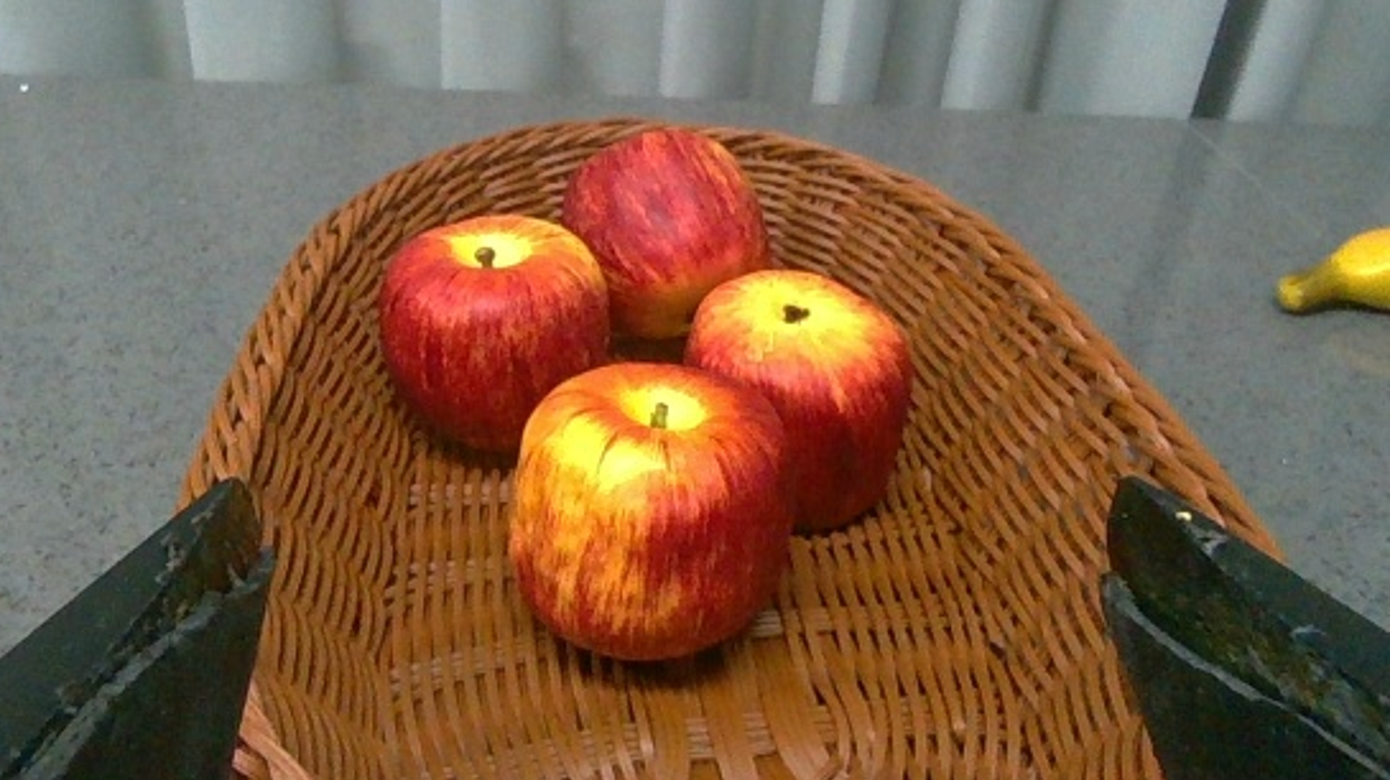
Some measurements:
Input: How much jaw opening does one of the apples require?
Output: 2.7 inches
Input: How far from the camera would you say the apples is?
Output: 8.9 inches
